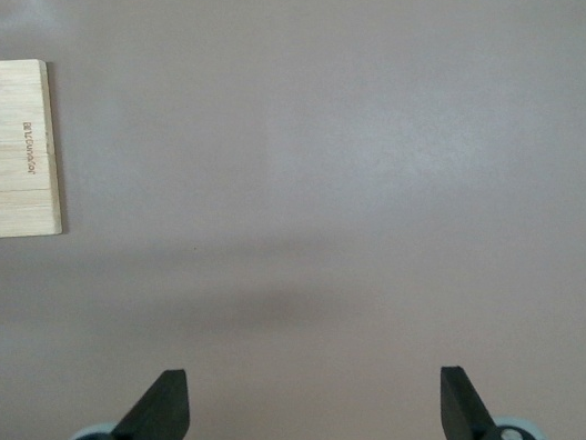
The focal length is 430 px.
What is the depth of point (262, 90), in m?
0.585
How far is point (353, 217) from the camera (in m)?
0.598
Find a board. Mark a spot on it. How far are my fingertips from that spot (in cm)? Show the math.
Where the fingertips would meet: pixel (316, 372), depth ≈ 16.4 cm
Board: pixel (22, 181), depth ≈ 57.6 cm
Ahead = object depth - fingertip depth = 57.6 - 16.4 = 41.2 cm
Right of the fingertips ≈ -42.5 cm
Down from the fingertips ≈ -10.7 cm
Total distance = sqrt(ahead^2 + right^2 + down^2) = sqrt(41.2^2 + (-42.5)^2 + (-10.7)^2) = 60.2 cm
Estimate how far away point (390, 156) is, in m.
0.592
